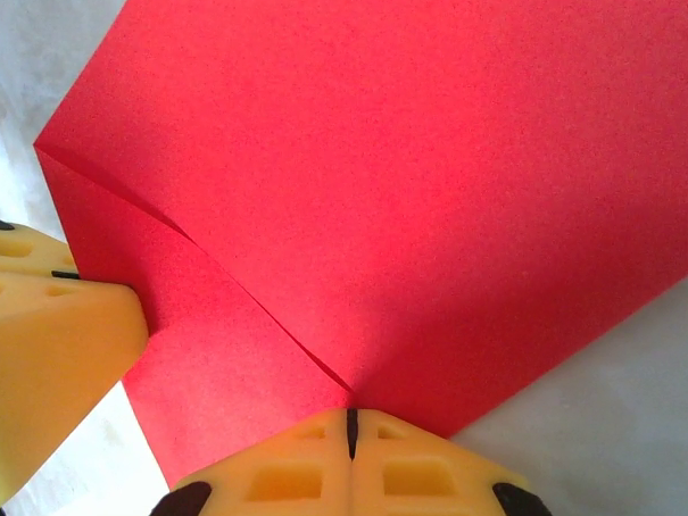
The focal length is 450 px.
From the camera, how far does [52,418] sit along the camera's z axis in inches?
3.18

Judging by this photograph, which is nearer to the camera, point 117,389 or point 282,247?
point 282,247

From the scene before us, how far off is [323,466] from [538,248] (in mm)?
46

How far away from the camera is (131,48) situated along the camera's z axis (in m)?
0.11

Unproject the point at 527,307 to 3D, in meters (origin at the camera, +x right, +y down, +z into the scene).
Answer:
(0.028, 0.008, 0.068)

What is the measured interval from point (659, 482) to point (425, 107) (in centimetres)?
6.6

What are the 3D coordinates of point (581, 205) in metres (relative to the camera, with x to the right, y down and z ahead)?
(0.033, -0.007, 0.060)

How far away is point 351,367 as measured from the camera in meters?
0.09

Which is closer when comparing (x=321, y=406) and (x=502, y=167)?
(x=502, y=167)

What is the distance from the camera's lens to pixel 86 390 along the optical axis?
8.7 centimetres

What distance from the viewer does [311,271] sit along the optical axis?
0.303 ft

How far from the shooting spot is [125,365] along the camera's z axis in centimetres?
9.4

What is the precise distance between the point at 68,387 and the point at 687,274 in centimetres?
10.2

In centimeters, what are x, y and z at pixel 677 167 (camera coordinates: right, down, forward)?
(4.1, -1.1, 5.4)

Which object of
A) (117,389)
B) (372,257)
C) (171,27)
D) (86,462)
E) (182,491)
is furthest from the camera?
(86,462)

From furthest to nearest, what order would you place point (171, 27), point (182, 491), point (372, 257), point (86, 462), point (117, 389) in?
point (86, 462) > point (117, 389) > point (171, 27) > point (372, 257) > point (182, 491)

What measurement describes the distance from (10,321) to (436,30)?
8.2 cm

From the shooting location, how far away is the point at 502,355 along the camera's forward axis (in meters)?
0.07

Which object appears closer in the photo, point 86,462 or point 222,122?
point 222,122

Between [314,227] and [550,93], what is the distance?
4.8 centimetres

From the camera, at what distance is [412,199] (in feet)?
0.25

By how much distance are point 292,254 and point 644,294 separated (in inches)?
2.47

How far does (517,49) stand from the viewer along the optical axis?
61 millimetres
